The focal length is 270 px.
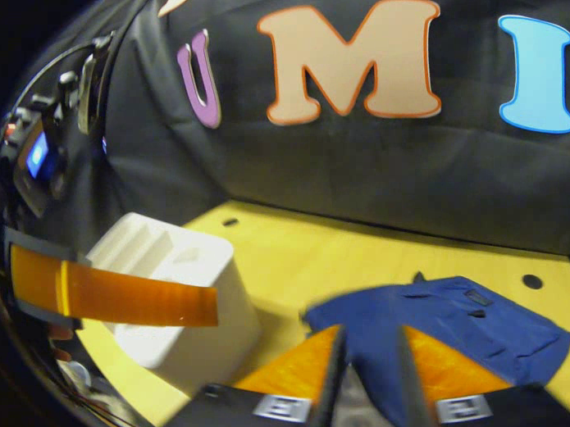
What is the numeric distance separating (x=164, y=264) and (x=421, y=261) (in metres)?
0.498

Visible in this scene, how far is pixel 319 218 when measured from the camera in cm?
75.9

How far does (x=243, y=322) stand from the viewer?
359 millimetres

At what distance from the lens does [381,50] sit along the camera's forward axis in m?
0.393

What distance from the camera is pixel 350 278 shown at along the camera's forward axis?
0.491 m

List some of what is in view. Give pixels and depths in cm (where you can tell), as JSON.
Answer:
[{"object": "bookshelf", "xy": [225, 297], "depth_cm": 32.7}, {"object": "schoolbag", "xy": [466, 321]}]

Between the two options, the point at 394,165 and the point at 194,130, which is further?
the point at 194,130

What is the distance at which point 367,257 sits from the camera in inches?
21.46

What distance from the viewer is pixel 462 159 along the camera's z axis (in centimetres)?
42.0

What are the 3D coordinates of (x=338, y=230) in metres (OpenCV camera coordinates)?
(0.139, 0.051, 0.676)

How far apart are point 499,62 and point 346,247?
558mm

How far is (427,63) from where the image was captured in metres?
0.358

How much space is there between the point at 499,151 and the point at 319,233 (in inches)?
18.98

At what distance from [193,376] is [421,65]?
662 millimetres

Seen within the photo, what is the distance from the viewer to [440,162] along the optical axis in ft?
1.493

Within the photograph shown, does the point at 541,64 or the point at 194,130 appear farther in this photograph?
the point at 194,130

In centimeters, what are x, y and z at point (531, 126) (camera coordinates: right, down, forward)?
(42.1, -19.5, 29.0)
